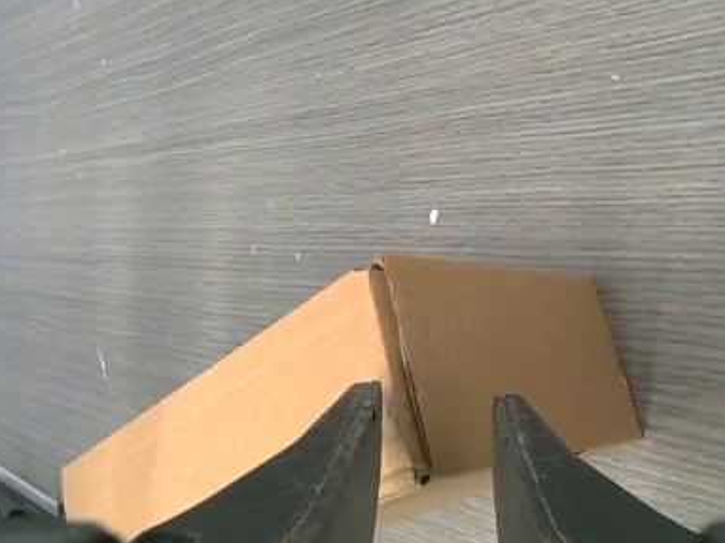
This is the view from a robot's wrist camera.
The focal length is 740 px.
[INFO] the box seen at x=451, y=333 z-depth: 0.16 m
